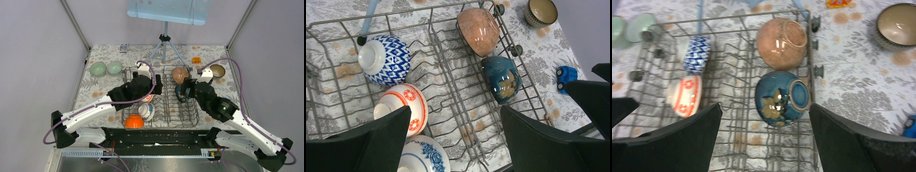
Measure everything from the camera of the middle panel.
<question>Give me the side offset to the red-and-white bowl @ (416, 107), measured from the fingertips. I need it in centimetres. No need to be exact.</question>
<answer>It's 8 cm to the left.</answer>
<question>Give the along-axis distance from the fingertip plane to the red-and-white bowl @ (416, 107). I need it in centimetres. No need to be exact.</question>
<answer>7 cm more.</answer>
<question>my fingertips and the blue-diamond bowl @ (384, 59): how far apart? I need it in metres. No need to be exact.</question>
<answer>0.21 m, roughly.</answer>
